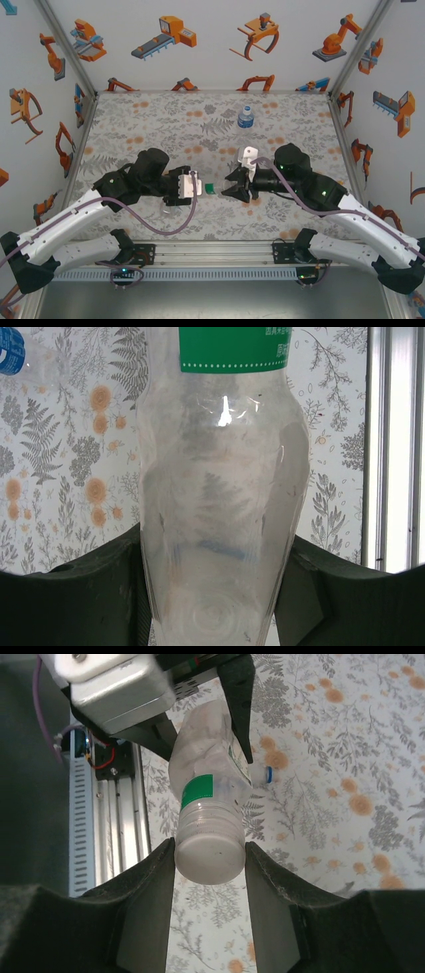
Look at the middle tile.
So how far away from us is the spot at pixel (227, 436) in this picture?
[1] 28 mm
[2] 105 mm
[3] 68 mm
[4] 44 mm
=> [3] 68 mm
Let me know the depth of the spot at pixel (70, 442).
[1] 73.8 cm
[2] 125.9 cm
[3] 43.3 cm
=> [3] 43.3 cm
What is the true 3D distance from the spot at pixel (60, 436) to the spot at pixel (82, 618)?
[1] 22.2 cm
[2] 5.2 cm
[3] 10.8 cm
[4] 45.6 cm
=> [4] 45.6 cm
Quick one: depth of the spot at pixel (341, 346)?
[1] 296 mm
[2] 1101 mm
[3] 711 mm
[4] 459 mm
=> [1] 296 mm
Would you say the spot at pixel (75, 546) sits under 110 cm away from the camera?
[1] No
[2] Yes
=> [2] Yes
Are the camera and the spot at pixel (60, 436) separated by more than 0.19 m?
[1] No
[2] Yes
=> [2] Yes
